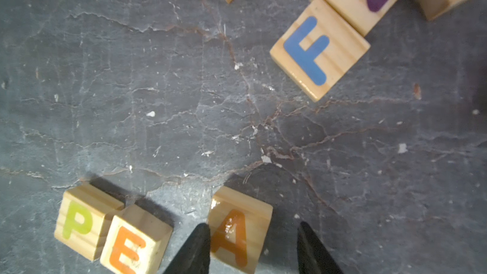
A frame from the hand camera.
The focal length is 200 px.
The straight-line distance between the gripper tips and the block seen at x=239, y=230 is 0.9 cm.
